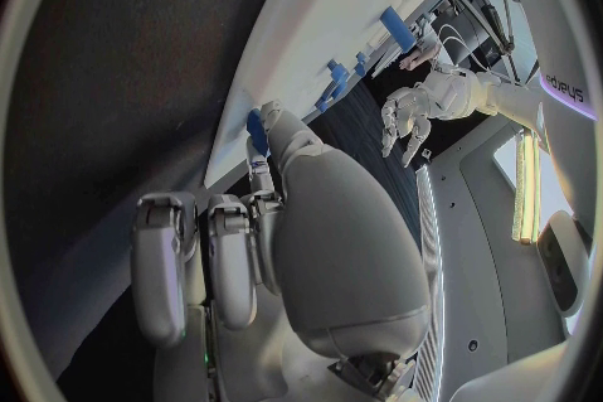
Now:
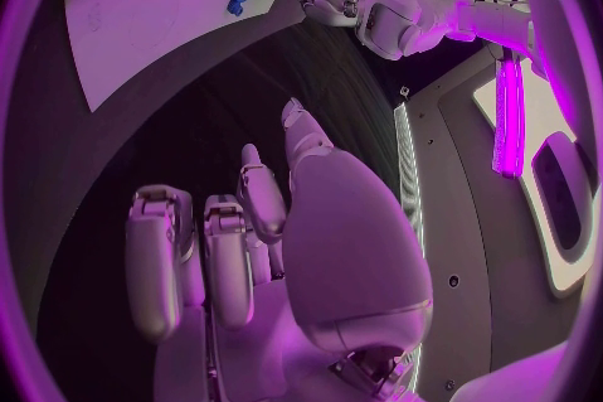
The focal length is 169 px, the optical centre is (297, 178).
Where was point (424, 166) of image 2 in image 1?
[446, 230]
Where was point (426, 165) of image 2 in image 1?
[448, 229]
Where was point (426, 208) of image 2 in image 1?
[446, 272]
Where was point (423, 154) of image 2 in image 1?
[445, 217]
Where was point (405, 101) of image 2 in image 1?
[427, 163]
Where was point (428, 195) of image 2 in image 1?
[449, 259]
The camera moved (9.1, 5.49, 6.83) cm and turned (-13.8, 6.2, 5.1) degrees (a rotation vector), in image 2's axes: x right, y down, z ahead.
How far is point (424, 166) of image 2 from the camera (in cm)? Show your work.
Same point in image 1: (446, 230)
Lens distortion: too large to triangulate
Depth: about 161.6 cm
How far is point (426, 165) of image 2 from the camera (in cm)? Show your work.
Same point in image 1: (448, 229)
Lens distortion: too large to triangulate
Depth: about 161.0 cm
